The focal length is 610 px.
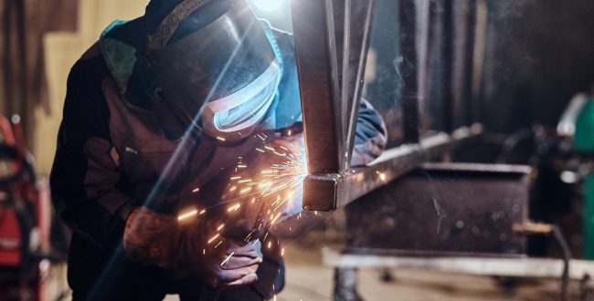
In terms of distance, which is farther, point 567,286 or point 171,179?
point 567,286

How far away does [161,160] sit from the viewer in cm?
163

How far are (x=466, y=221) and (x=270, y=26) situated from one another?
119 cm

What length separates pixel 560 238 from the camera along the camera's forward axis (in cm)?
236

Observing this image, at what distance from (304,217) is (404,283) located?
3.26 m

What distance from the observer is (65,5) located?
5.34 metres

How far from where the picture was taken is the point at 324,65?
1.01 metres

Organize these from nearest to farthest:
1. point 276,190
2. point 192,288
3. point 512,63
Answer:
point 276,190 → point 192,288 → point 512,63

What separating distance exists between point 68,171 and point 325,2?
0.94m

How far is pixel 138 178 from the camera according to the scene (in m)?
1.65

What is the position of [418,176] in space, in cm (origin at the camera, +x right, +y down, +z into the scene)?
(47, 10, 235)

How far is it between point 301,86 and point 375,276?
12.9 ft

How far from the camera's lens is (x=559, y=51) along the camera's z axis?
7.21 metres

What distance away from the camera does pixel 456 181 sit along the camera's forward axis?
7.72 ft

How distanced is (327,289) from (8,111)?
134 inches

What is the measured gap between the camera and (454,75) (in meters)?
3.17

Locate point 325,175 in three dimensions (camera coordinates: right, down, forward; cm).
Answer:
(5, 5, 115)

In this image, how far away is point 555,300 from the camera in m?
4.23

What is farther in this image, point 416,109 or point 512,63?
point 512,63

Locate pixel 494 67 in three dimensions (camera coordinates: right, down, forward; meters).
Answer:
(1.61, -0.68, 4.95)

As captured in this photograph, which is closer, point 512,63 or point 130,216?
point 130,216

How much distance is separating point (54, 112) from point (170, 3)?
4.96m

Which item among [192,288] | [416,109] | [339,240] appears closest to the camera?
[192,288]
